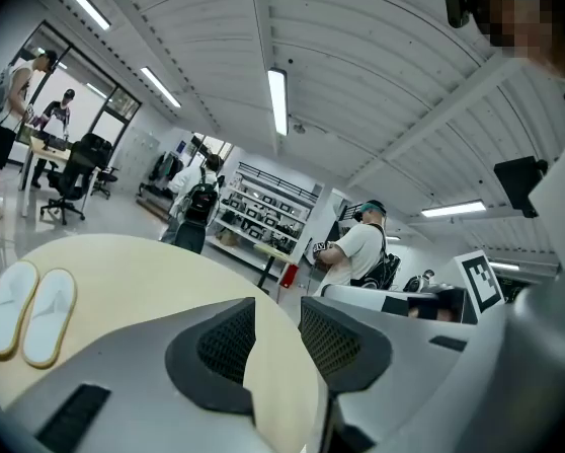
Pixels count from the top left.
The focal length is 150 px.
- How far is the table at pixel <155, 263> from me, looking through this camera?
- 1.8 ft
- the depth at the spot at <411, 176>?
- 7.3 ft
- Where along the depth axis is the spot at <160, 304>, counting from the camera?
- 1.2 ft
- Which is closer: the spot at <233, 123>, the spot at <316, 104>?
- The spot at <316, 104>
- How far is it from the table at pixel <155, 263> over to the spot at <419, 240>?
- 20.1 ft
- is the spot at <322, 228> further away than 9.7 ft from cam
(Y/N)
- Y
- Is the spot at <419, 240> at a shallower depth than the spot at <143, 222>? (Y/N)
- N
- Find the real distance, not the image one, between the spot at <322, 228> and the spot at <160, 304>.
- 18.3 ft
